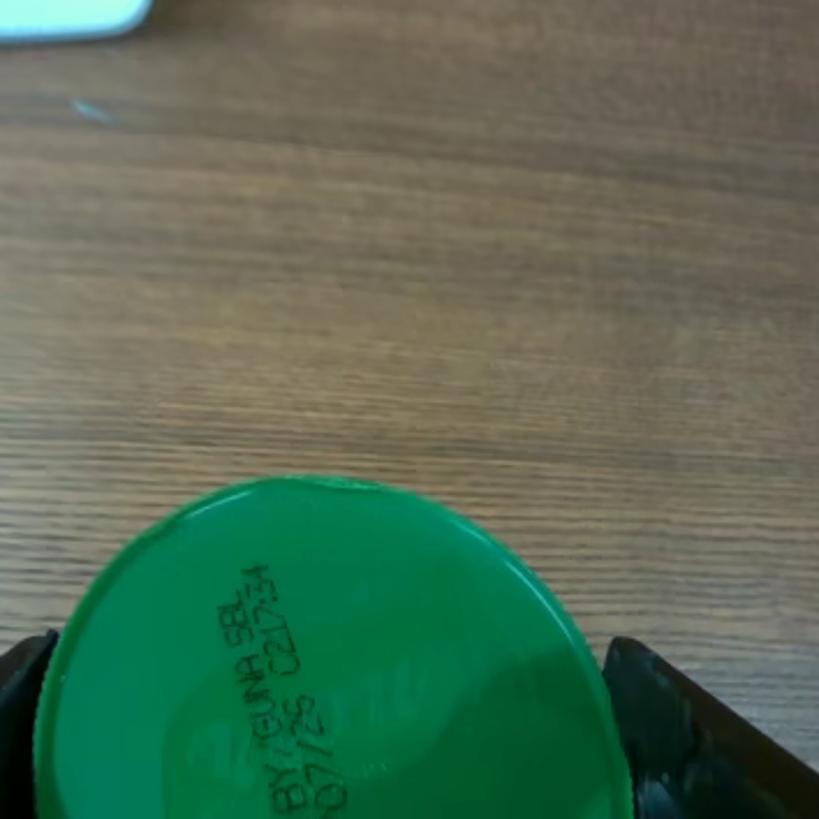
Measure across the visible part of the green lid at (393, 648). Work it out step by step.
Real span ≈ 5.4 cm
Edge pixels: (56, 648), (586, 648)
Span in pixels = 586 − 56 = 530 px
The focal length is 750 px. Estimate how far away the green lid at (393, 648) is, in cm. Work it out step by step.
Distance = focal length × real span ÷ span in pixels = 750 × 5.4 ÷ 530 = 7.6 cm
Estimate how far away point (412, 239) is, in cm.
23.0
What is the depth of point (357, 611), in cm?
7.7
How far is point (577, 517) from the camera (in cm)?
20.0
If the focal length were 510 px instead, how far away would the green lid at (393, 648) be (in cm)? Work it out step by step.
Distance = focal length × real span ÷ span in pixels = 510 × 5.4 ÷ 530 = 5.2 cm
